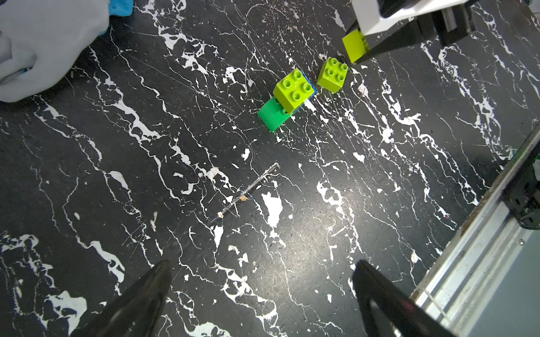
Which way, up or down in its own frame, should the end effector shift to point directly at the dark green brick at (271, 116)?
up
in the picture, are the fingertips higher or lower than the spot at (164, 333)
higher
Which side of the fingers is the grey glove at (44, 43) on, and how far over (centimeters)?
left 22.6 centimeters
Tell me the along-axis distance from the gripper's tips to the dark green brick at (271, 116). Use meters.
approximately 0.176 meters
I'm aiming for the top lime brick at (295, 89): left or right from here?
right
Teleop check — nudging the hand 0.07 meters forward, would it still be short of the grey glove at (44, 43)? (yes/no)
yes
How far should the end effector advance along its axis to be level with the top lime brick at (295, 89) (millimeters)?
approximately 154 millimeters
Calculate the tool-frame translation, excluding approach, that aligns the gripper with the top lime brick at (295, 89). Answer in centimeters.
right 3.4 centimeters, up 6.5 centimeters
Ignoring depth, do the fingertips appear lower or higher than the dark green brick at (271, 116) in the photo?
lower
